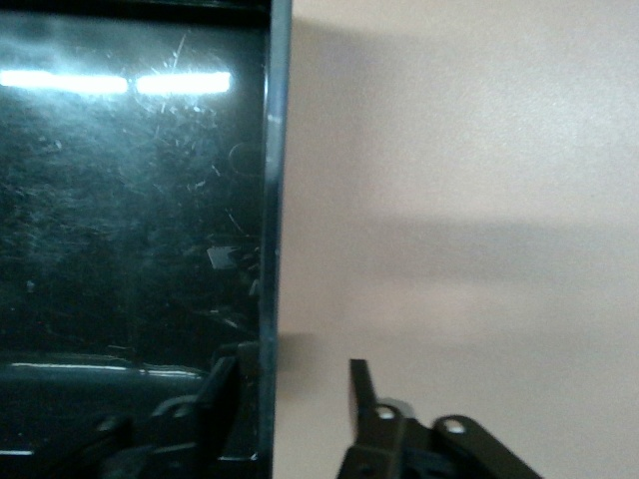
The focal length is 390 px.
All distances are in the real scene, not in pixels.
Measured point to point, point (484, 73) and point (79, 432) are 0.196 m apart.
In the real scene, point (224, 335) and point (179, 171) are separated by 0.080 m, point to point.
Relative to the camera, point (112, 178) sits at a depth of 0.171 m.
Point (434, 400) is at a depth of 0.197 m.
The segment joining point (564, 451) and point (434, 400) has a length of 0.081 m.
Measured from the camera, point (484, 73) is 0.167 m away.
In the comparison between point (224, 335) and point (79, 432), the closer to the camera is point (79, 432).
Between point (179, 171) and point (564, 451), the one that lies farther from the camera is point (564, 451).
